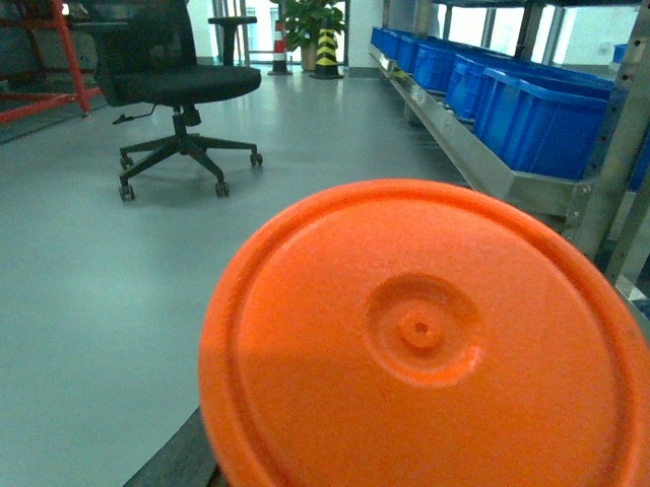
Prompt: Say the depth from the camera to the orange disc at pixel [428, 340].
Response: 2.8 in

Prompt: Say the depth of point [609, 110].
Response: 27.5 in

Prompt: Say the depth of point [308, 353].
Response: 2.8 in

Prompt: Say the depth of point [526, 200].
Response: 32.5 in

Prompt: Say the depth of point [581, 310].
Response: 2.9 in

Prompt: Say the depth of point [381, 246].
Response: 3.1 in

